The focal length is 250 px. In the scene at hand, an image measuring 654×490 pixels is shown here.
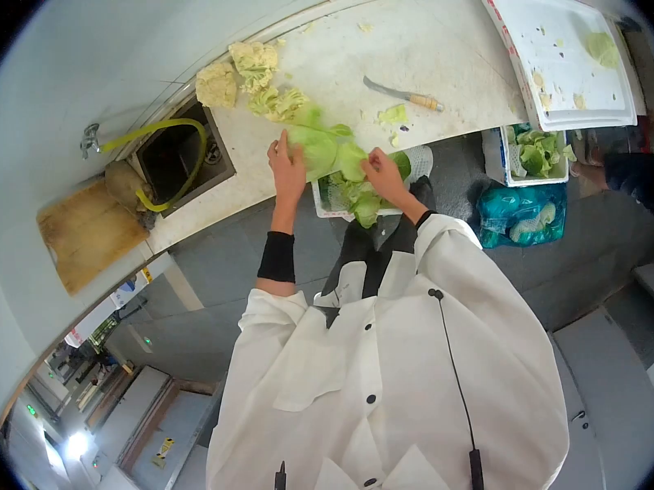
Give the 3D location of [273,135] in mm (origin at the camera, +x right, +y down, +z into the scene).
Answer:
(-141, -287, 605)

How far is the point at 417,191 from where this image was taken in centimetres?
109.4

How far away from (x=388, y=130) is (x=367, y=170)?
0.147 metres

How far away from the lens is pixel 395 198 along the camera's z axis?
0.488m

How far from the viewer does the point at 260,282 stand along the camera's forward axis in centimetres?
43.6

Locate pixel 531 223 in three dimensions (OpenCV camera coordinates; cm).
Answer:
(123.4, -14.2, 114.3)

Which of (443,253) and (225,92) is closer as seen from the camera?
(443,253)

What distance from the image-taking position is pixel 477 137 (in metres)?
1.124

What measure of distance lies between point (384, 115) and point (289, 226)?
36.6 centimetres

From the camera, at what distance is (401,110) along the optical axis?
52.8cm

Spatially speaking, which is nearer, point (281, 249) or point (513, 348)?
point (513, 348)

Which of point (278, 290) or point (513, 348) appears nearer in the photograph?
point (513, 348)

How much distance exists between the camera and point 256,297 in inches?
15.13

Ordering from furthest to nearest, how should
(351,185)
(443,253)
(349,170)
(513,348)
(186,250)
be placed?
1. (186,250)
2. (351,185)
3. (349,170)
4. (443,253)
5. (513,348)

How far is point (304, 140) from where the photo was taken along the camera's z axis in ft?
1.574

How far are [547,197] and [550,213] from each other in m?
0.116

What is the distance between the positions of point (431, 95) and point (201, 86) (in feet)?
1.898

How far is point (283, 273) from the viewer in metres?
0.454

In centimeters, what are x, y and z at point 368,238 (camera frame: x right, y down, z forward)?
(16.4, -2.6, 98.6)

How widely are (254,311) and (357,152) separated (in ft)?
1.267

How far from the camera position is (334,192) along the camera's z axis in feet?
3.732

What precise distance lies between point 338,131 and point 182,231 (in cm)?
65.6

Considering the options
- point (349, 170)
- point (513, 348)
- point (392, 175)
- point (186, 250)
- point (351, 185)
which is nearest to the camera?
point (513, 348)
